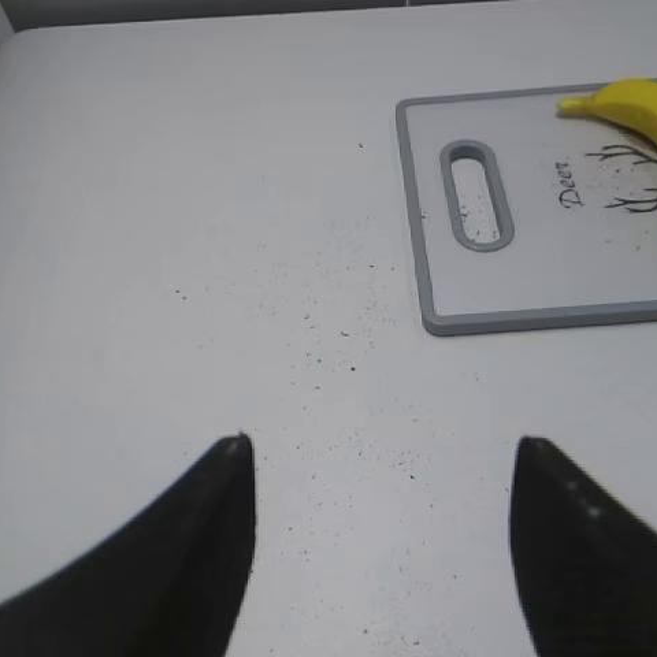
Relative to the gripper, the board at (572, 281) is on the right.
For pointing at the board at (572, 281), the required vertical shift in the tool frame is down.
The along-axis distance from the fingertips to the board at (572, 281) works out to 296 millimetres.
